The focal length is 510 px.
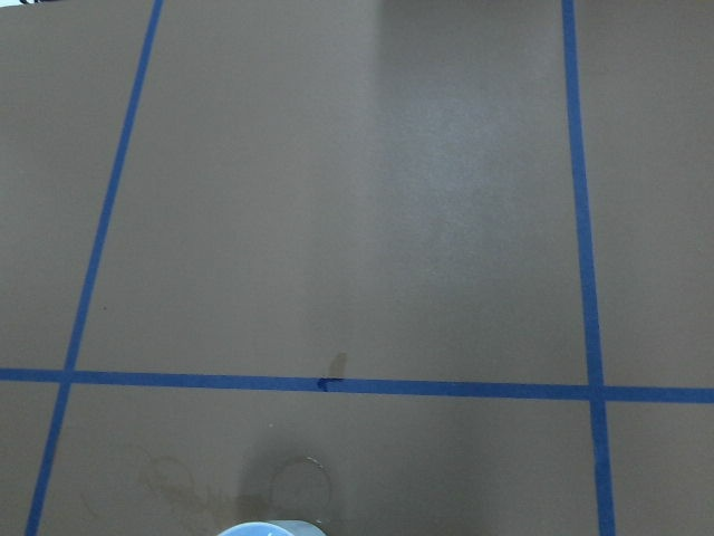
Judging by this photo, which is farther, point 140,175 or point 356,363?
point 140,175

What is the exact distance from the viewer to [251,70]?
1.573ft

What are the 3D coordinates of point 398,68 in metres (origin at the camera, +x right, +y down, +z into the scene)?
(0.037, -0.174, 0.454)

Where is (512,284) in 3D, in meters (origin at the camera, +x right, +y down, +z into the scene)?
(0.114, 0.013, 0.378)

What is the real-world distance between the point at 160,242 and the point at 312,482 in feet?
0.764

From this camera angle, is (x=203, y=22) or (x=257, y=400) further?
(x=203, y=22)

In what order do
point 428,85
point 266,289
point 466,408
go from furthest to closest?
1. point 428,85
2. point 266,289
3. point 466,408

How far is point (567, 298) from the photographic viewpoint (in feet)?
1.211

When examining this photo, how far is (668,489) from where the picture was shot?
1.060 ft

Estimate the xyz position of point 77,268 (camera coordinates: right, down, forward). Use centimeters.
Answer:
(-24.1, 0.2, 44.3)

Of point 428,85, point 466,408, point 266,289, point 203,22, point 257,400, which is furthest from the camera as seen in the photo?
point 203,22

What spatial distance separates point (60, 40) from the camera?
0.533 meters

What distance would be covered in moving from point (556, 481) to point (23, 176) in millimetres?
519

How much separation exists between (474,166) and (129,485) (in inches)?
14.06

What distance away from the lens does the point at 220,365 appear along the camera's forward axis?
39.6 centimetres

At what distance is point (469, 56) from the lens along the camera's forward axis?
446 mm

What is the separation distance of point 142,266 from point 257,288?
105 millimetres

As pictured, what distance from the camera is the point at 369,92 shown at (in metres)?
0.451

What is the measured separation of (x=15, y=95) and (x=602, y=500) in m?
0.628

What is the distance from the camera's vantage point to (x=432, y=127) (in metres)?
0.430

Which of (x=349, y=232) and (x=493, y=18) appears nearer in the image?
(x=349, y=232)

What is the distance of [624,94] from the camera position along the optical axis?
41.1 centimetres

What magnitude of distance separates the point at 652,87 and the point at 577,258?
159 millimetres
